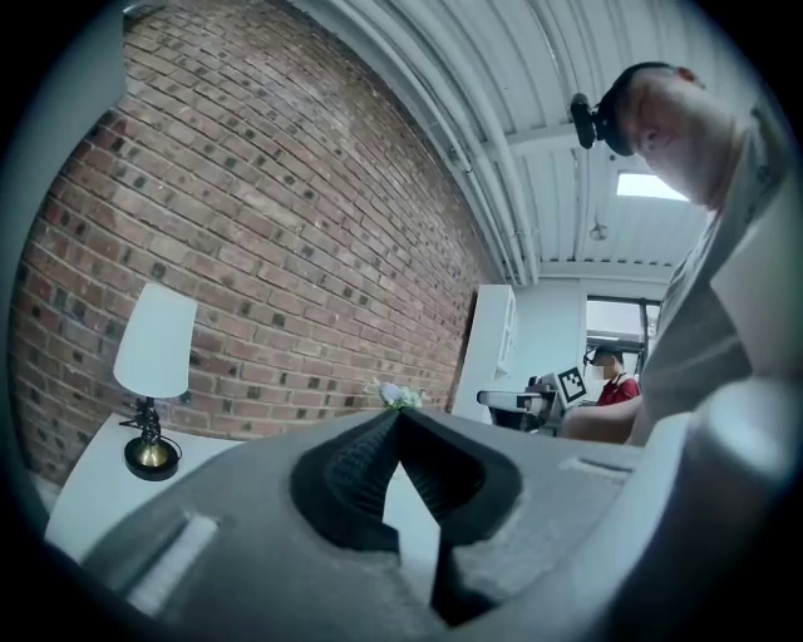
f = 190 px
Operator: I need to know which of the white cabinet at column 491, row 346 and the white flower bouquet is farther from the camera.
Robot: Farther: the white cabinet
